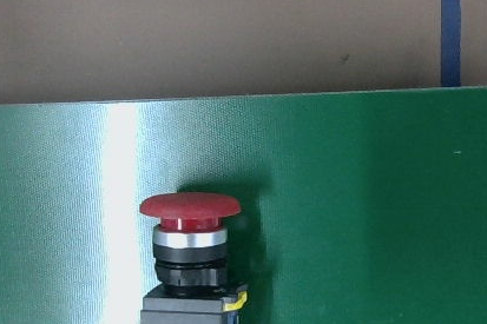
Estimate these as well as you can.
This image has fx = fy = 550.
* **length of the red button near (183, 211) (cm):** 3.8
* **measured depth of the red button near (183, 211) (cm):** 21.2
